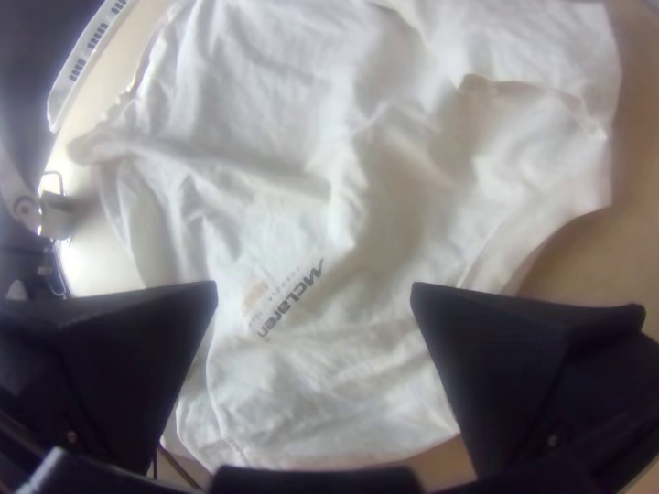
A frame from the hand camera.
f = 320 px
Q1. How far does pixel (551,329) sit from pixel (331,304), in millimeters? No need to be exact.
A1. ~169 mm

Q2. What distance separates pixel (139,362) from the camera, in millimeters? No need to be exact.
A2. Looks like 63 mm.

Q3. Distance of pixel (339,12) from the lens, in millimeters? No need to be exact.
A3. It's roughly 250 mm from the lens.

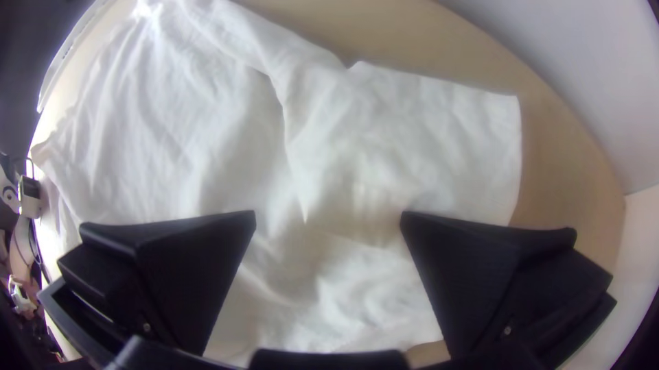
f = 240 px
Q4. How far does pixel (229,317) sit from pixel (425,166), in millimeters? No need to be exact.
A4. ~163 mm

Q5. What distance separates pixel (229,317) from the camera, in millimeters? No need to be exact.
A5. Looks like 126 mm.

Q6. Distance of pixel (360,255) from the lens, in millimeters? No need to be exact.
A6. It's roughly 149 mm from the lens.

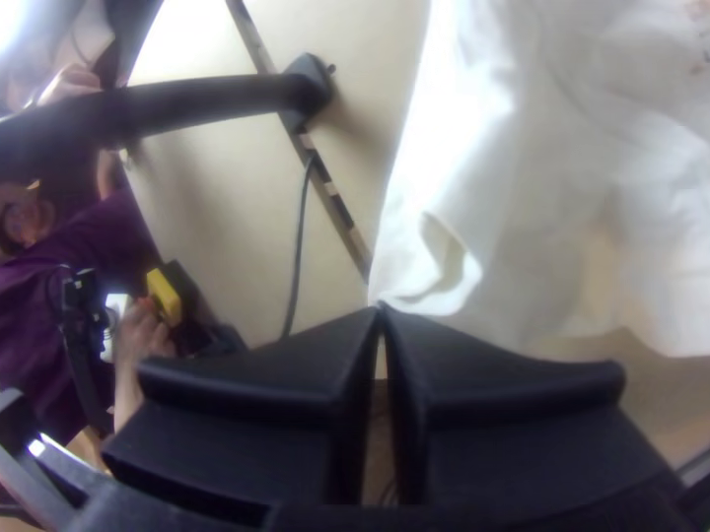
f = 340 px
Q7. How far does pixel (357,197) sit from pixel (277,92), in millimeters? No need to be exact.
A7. ~95 mm

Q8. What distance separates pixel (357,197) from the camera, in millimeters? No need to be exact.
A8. Looks like 243 mm.

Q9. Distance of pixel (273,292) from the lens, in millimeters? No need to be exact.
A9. It's roughly 358 mm from the lens.

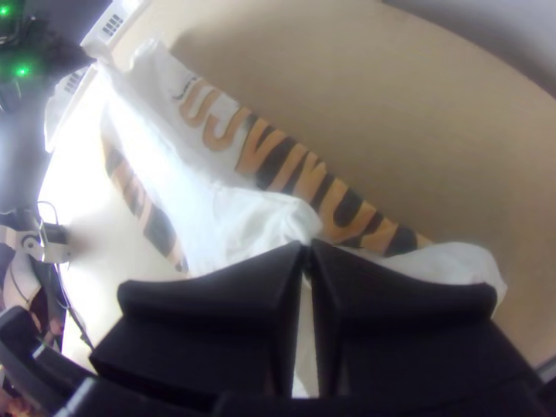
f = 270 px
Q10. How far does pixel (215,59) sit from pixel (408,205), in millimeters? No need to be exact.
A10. ~322 mm

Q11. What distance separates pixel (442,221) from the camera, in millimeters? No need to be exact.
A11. Looks like 214 mm.

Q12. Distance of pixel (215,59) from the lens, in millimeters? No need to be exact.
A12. It's roughly 334 mm from the lens.

